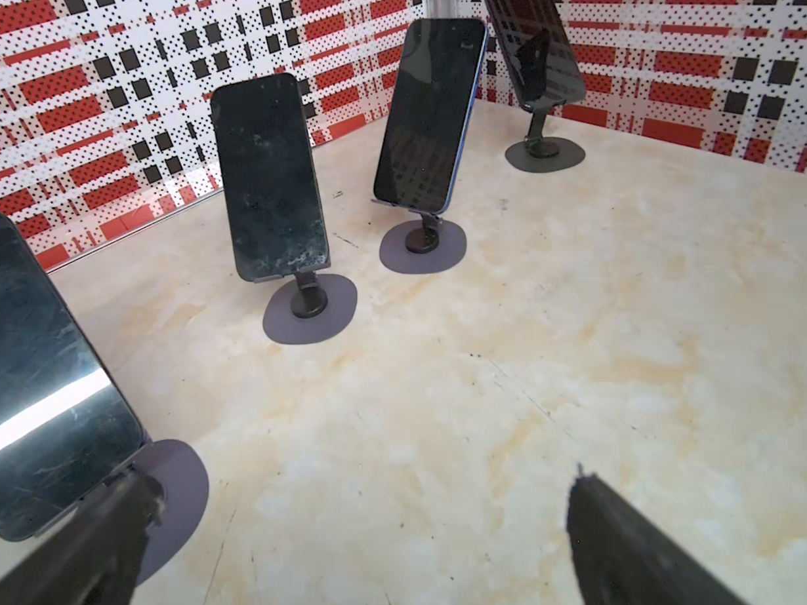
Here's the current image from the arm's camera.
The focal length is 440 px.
To give the dark phone near (541, 66) more sideways clearance from the black phone near (257, 110), which way should the dark phone near (541, 66) be slid in the image, right or left? right
If you reflected this image in a mirror held along its bottom edge, would the reflection show the dark phone near (541, 66) to the right or left of the black phone near (257, 110)? right
Sliding the phone stand near (541, 153) straight sideways out of the frame, which way is the shorter trip, left or right? right
